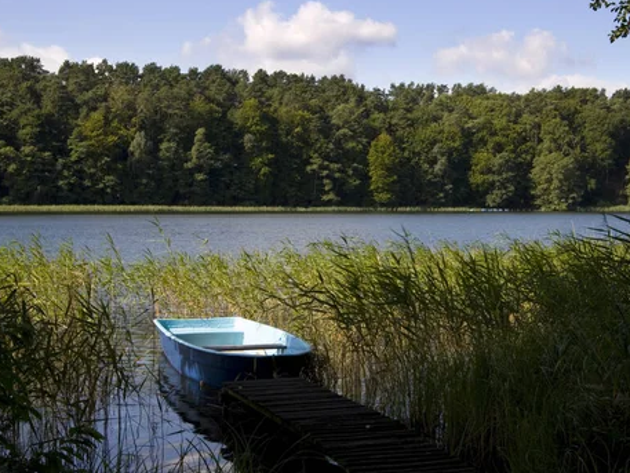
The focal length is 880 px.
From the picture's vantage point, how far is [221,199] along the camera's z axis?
68568 mm

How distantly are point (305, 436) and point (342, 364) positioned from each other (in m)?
2.71

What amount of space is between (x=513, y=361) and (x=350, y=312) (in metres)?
2.22

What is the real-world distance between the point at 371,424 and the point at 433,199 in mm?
70295

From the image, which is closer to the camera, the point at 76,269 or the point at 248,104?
the point at 76,269

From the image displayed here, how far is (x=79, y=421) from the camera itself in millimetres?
6852

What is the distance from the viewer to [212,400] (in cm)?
909

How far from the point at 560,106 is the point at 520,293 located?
75181mm

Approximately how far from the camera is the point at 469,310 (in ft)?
26.1

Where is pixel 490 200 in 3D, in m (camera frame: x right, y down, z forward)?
(14.94, -3.06, 74.77)

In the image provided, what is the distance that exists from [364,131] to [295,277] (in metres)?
67.4

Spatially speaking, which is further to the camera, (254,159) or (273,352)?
(254,159)

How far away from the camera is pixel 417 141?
77457 mm

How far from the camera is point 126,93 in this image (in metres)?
72.3

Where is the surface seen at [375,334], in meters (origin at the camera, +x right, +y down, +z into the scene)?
(0.55, 0.88, 7.93)

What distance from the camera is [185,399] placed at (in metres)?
9.19

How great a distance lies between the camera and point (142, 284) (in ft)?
41.7

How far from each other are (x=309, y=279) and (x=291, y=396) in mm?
4191

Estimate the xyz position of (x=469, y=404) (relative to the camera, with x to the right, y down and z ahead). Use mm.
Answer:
(1078, 1174, 6141)

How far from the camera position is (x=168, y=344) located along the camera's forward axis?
10.3 meters

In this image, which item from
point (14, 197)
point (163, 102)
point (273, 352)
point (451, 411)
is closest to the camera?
point (451, 411)

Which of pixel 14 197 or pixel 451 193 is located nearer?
pixel 14 197

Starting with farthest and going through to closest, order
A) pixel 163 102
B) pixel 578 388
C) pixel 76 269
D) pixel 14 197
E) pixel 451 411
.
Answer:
1. pixel 163 102
2. pixel 14 197
3. pixel 76 269
4. pixel 451 411
5. pixel 578 388
